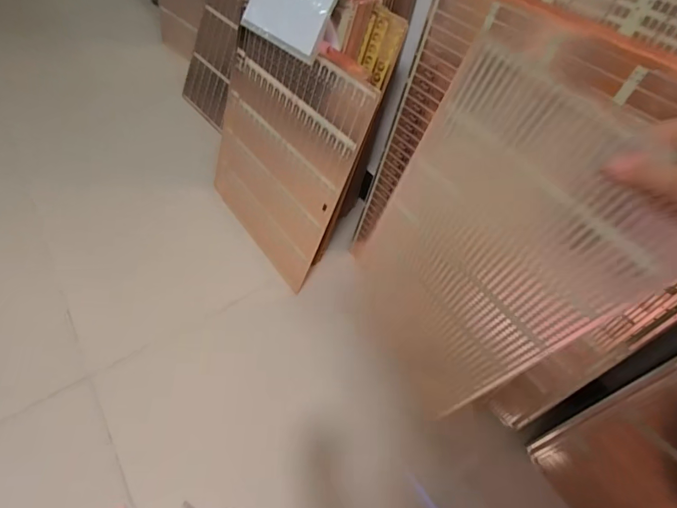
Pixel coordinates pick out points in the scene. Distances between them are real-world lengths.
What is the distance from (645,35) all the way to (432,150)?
0.786ft

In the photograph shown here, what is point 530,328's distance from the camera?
43.9 cm

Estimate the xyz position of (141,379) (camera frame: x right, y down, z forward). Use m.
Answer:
(-0.390, 0.246, 0.769)

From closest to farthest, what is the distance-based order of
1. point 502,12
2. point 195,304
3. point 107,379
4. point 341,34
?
point 502,12, point 341,34, point 107,379, point 195,304

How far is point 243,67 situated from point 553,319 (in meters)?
0.705

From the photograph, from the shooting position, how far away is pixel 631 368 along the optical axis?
62.6 cm

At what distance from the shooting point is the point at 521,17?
0.481 meters

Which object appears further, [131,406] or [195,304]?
[195,304]

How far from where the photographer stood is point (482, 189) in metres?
0.416

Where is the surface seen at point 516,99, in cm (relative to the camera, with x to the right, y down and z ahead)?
(15.4, -13.5, 35.7)

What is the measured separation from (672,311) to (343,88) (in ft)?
1.656

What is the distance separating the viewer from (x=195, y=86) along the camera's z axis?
1.193 meters

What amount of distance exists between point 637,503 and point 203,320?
31.54 inches

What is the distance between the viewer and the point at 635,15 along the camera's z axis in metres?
0.426

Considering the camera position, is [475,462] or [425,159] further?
[475,462]

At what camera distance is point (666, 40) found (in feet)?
1.362

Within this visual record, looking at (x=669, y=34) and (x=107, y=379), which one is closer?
(x=669, y=34)

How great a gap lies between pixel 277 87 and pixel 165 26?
0.986m

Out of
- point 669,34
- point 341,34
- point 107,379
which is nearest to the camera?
point 669,34

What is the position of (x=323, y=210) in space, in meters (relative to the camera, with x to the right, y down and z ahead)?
(-0.030, -0.079, 0.723)

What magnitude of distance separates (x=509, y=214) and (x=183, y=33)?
143.2cm

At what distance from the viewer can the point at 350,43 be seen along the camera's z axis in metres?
0.622

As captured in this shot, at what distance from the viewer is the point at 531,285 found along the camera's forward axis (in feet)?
1.387
